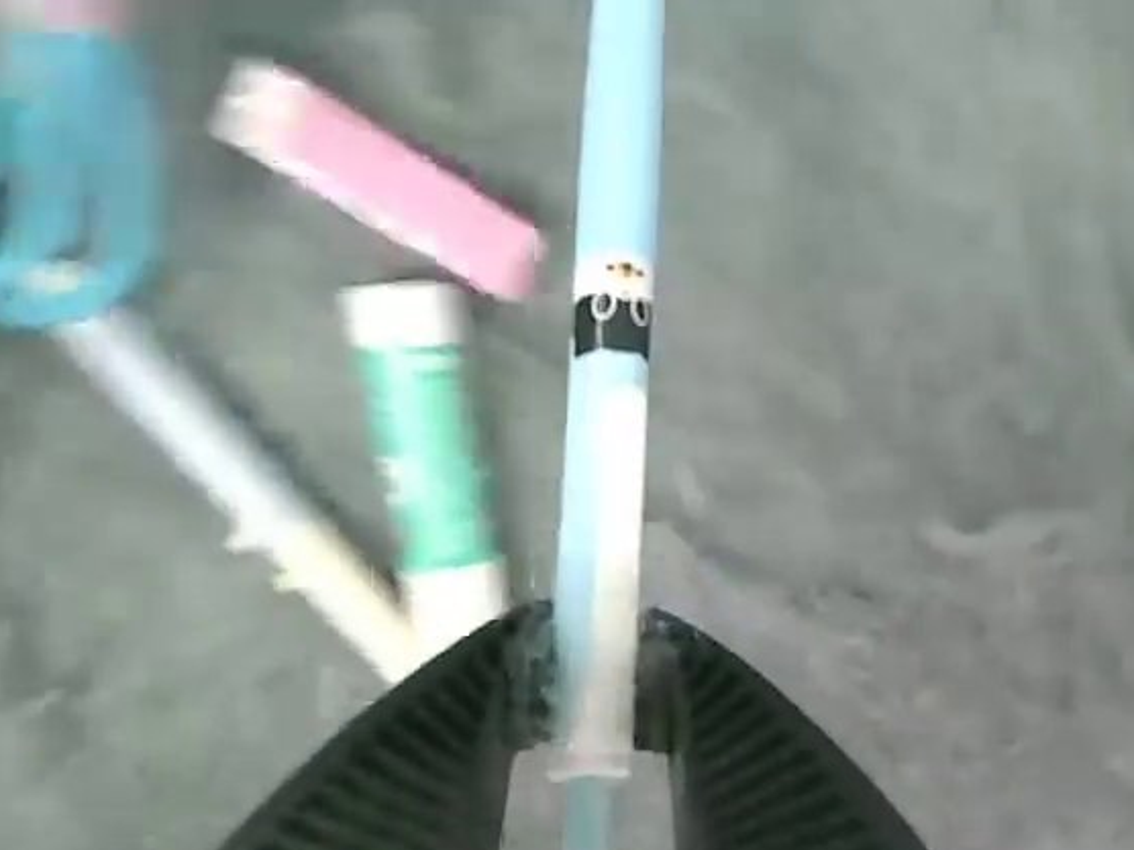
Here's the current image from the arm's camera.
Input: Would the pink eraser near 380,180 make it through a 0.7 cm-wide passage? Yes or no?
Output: No.
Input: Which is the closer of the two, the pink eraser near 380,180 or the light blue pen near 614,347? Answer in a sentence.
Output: Of the pink eraser near 380,180 and the light blue pen near 614,347, the shallower in depth is the light blue pen.
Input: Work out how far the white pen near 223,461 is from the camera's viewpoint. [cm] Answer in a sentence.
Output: The range from the camera to the white pen near 223,461 is 20.3 cm.
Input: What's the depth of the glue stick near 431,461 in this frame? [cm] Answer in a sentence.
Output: The distance from the camera to the glue stick near 431,461 is 19.6 cm.
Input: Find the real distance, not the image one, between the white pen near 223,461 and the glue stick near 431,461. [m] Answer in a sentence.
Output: The distance separating the white pen near 223,461 and the glue stick near 431,461 is roughly 0.047 m.
